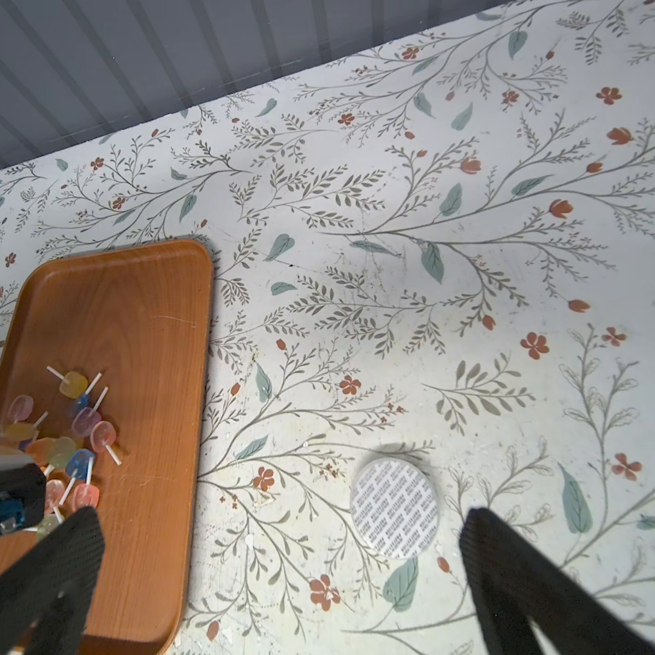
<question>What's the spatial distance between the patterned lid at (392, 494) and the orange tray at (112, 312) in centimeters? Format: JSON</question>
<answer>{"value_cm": 28.4}</answer>
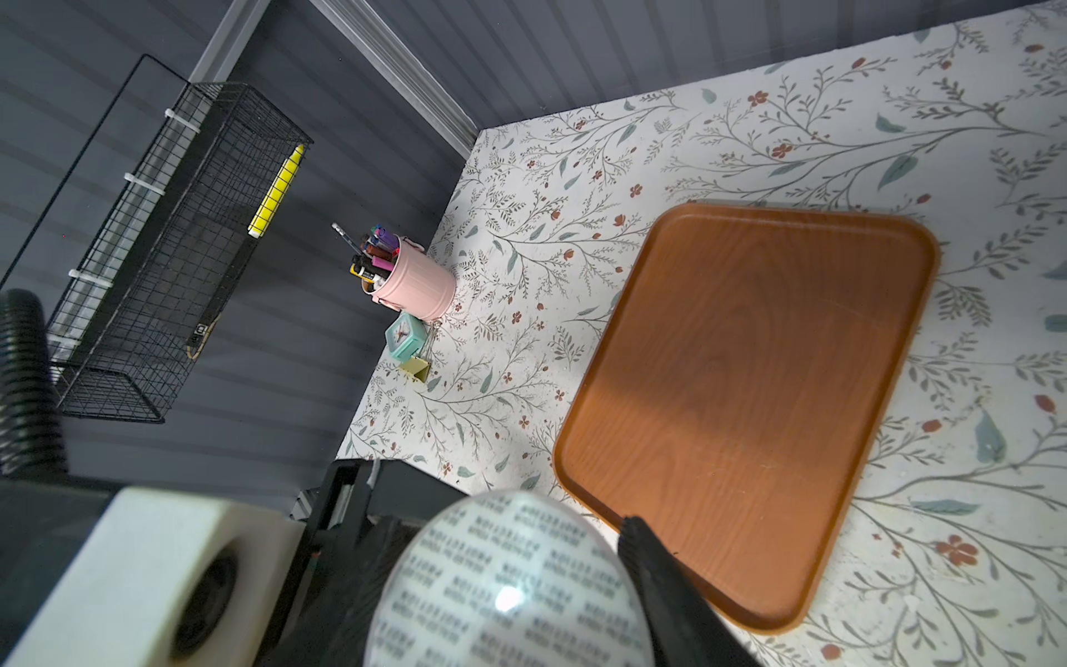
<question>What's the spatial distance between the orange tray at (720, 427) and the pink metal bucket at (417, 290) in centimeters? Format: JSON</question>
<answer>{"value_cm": 43.3}</answer>
